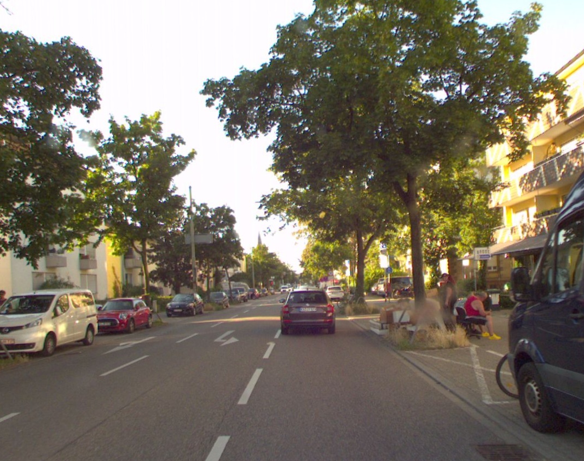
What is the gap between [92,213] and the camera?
25279 millimetres

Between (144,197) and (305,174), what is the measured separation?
43.8 ft

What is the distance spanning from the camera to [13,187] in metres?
13.2

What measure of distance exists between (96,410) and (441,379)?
510 cm

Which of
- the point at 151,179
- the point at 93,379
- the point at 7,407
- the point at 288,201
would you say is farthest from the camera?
the point at 288,201

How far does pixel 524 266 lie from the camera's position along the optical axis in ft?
16.8

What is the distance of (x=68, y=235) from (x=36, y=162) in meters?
13.9

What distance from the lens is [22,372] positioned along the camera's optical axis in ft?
37.6

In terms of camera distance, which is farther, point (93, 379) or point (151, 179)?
point (151, 179)

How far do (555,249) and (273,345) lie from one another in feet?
31.4

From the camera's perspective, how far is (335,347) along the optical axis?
1290 cm

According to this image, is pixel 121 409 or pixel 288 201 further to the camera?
pixel 288 201

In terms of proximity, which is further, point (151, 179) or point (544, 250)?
point (151, 179)

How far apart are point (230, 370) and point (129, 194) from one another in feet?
58.6

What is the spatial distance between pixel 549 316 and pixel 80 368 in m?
9.73

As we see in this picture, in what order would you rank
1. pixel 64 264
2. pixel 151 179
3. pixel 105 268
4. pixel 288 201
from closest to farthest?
pixel 151 179 < pixel 288 201 < pixel 64 264 < pixel 105 268

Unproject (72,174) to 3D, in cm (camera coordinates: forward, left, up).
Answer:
(1333, 544, 132)

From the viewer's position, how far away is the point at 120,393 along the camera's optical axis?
7.69 m

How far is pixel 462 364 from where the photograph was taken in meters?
9.38

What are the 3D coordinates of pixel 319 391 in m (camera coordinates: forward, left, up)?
(7.45, -0.39, -2.30)

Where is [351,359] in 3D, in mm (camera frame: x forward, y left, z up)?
(10699, -1219, -2639)

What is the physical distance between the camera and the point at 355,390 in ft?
24.8

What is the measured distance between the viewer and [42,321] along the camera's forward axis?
14095mm
